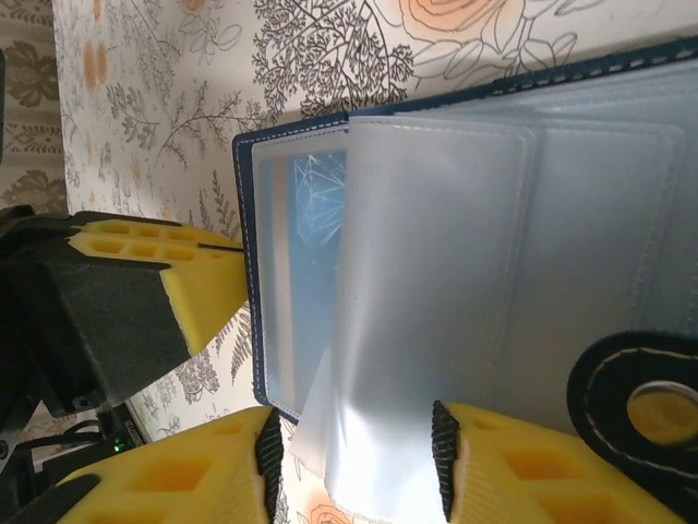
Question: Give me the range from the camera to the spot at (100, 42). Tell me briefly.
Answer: It's 31.3cm away.

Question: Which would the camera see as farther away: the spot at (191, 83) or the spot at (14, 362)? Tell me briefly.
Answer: I think the spot at (191, 83).

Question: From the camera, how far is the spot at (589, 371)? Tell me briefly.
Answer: Maybe 6.3cm.

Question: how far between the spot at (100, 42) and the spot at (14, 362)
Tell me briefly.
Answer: About 27.4cm.

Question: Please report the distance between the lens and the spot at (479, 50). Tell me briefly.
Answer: 9.3cm.

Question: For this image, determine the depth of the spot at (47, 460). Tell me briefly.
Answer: The spot at (47, 460) sits about 33.0cm away.

